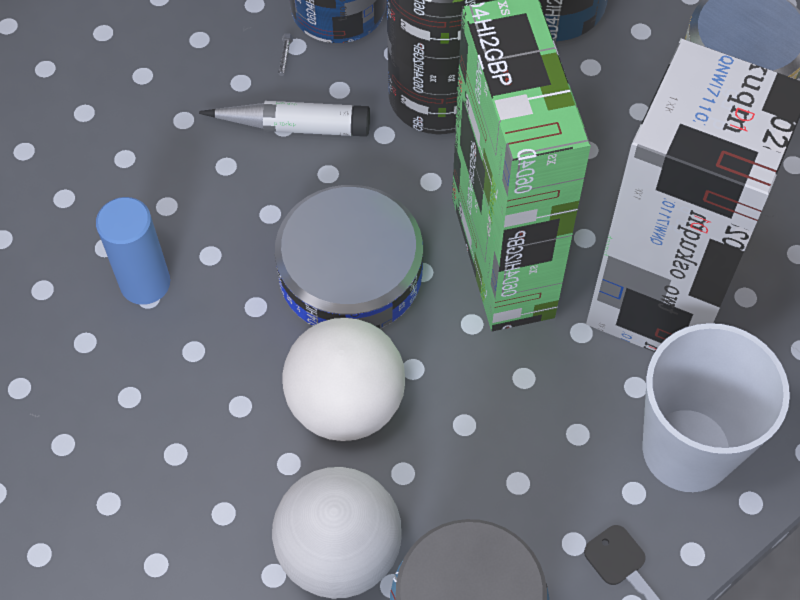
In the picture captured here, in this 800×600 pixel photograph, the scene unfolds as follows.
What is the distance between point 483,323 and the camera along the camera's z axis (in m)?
0.82

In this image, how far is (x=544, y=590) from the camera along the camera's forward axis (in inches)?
23.94

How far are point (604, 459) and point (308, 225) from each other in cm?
21.3

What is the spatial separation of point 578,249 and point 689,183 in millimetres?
188

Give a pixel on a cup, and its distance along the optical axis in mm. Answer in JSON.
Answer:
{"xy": [710, 404], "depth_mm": 774}

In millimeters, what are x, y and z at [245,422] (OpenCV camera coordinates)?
(-87, 69, 788)

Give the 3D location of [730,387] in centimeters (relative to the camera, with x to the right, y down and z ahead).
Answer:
(17.7, 4.7, 75.2)

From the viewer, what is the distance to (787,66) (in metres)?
0.75

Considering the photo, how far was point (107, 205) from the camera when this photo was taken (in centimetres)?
76.7

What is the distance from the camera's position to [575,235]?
843 mm

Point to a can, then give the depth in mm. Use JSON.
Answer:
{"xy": [349, 256], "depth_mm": 796}

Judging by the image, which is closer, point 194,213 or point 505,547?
point 505,547

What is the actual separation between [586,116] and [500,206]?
202mm

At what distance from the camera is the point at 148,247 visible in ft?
2.54

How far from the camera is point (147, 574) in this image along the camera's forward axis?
2.453ft

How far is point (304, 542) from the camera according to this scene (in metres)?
0.69

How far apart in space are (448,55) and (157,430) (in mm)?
268

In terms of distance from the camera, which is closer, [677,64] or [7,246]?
[677,64]

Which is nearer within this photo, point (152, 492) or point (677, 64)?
point (677, 64)
